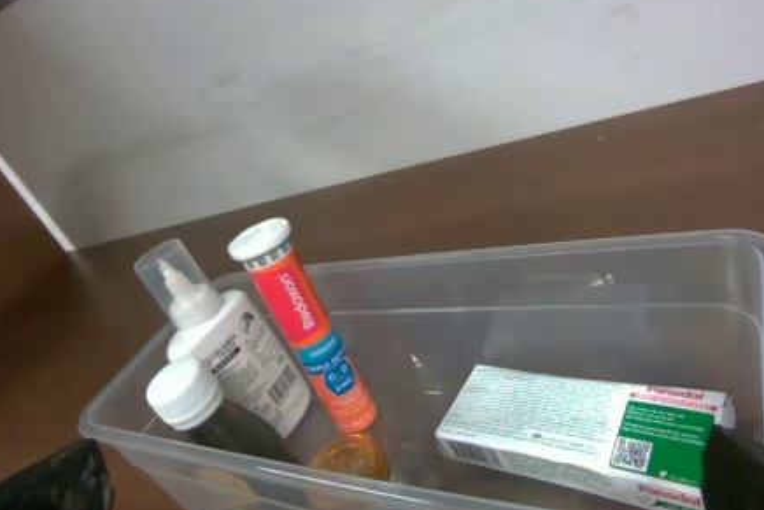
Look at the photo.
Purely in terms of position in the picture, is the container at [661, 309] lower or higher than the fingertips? The container at [661, 309] is higher in the picture.
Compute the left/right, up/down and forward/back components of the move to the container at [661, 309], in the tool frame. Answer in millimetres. It's 123 millimetres to the right, 52 millimetres down and 148 millimetres forward in the gripper's frame.
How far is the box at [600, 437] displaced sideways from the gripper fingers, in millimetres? I'd say 92 millimetres to the right.
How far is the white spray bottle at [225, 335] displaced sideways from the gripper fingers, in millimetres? I'd say 94 millimetres to the left.
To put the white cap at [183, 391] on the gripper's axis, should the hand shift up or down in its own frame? To aim directly at the white cap at [183, 391], the end effector must shift, in its own frame, down.
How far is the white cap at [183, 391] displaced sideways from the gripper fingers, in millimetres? I'd say 91 millimetres to the left.
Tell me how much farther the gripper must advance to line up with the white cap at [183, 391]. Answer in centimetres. 13.8 centimetres more.
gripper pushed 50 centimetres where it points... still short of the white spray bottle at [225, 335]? No
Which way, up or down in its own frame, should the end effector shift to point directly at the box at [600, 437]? To aim directly at the box at [600, 437], the end effector must shift, in its own frame, down.
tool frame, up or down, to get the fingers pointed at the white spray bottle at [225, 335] Move the gripper down.
